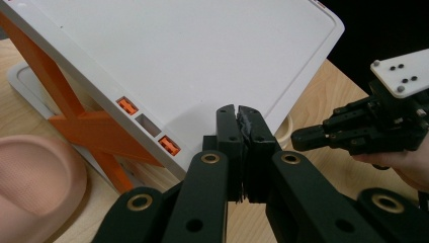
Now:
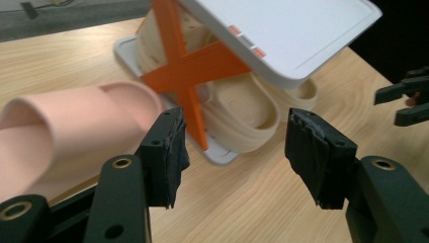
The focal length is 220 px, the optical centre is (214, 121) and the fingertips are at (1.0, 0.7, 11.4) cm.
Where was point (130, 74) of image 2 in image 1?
[35, 113]
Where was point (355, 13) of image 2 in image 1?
[316, 30]
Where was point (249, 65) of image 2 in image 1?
[157, 159]
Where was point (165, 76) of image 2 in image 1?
[70, 130]
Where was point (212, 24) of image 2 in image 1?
[93, 92]
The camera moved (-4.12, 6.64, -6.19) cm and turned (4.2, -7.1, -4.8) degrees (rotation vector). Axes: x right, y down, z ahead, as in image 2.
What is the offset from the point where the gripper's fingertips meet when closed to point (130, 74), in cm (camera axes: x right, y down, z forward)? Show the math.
Match in image 1: (35, 113)
Lens distortion: small
Without the rotation = (35, 113) rotated by (-4.2, 7.1, 4.8) degrees = (77, 117)
Shift in x = 77 − 130 = -53 px
Pixels from centre = 77 − 214 = -137 px
Depth = (focal length × move right − pixels from centre × move ahead) ÷ shift = (220 × (-4.12) − (-137) × (-6.19)) ÷ (-53) = (-906.4 − 848.03) ÷ (-53) = -1754.43 ÷ (-53) = 33.1 cm
Right of the camera = (x − centre x) × depth ÷ focal length = (130 − 214) × 33.1 ÷ 220 = -12.6 cm
Down from the camera = (y − centre y) × depth ÷ focal length = (74 − 121) × 33.1 ÷ 220 = -7.1 cm
Offset = (right, down, depth) − fingertips = (-12.6, -7.1, 33.1) − (1.0, 0.7, 11.4) = (-13.6, -7.8, 21.7) cm
Would closing now pinch that exact spot? no
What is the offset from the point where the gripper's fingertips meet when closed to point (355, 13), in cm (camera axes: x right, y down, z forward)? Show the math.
Match in image 1: (316, 30)
Lens distortion: small
Without the rotation = (316, 30) rotated by (-4.2, 7.1, 4.8) degrees = (355, 53)
Shift in y = 53 − 13 = 40 px
Pixels from centre = 53 − 121 = -68 px
Depth = (focal length × move down − pixels from centre × move ahead) ÷ shift = (220 × 6.64 − (-68) × (-6.19)) ÷ 40 = (1460.8 − 420.92) ÷ 40 = 1039.88 ÷ 40 = 26.0 cm
Right of the camera ≈ 16.8 cm
Down from the camera ≈ -12.9 cm
Offset = (right, down, depth) − fingertips = (16.8, -12.9, 26.0) − (1.0, 0.7, 11.4) = (15.8, -13.6, 14.6) cm
Would closing now pinch that exact spot? no
